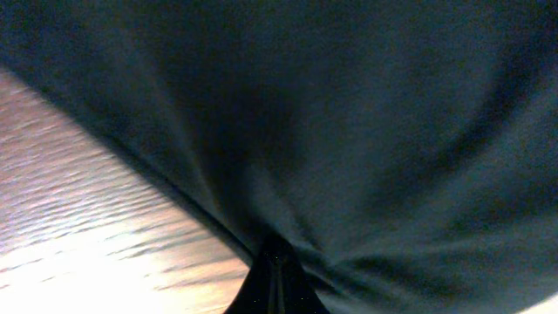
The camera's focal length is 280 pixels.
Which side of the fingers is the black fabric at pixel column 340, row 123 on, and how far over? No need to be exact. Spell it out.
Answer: right: two centimetres
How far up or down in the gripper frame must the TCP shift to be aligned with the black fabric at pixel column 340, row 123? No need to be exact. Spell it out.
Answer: up: four centimetres
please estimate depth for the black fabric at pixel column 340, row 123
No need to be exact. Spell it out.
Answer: nine centimetres
